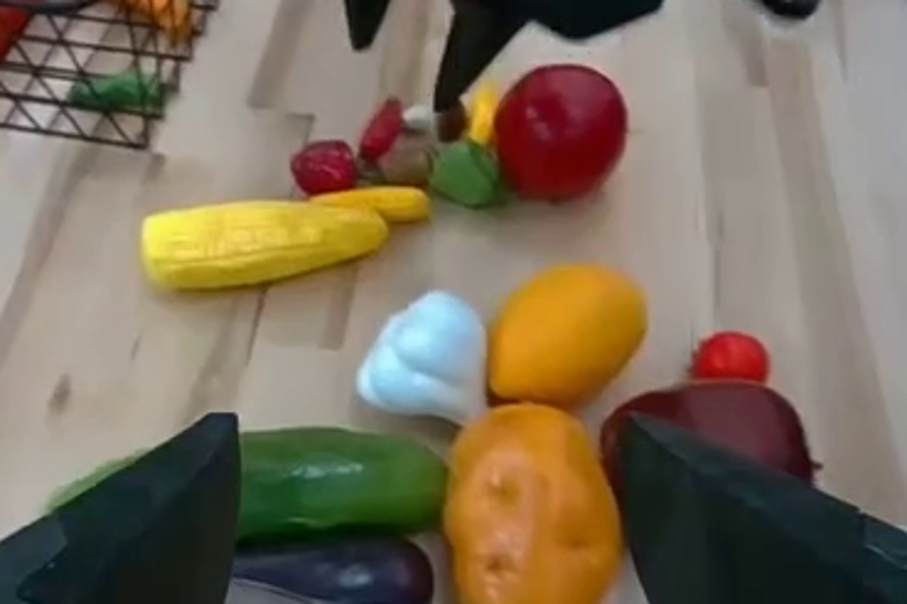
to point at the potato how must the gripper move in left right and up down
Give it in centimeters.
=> right by 5.1 centimetres; down by 10.7 centimetres
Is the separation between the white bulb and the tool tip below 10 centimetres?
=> no
